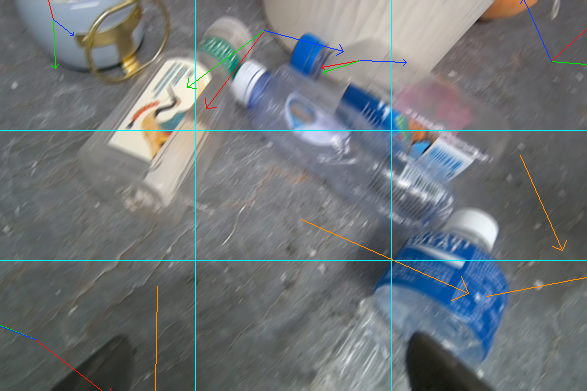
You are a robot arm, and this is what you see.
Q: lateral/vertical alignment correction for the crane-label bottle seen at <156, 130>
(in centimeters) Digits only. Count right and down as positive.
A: [-6.4, -4.6]
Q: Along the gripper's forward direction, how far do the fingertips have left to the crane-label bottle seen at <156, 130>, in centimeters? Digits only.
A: 9.9
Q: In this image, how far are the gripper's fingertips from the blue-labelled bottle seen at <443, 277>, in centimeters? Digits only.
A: 11.4
